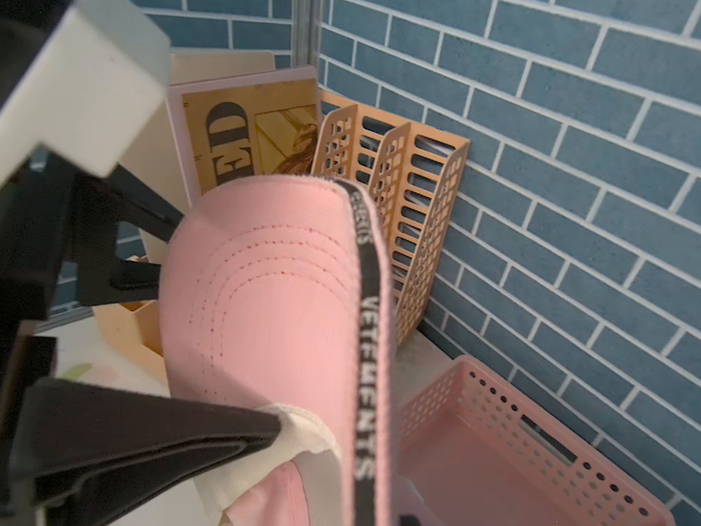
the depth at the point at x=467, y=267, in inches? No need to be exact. 23
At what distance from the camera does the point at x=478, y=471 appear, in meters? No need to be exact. 0.47
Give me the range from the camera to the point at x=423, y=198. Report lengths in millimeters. 608
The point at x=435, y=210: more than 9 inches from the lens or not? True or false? true
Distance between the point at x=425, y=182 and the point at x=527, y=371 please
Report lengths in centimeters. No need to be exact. 29
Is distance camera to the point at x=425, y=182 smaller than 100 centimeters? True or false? true
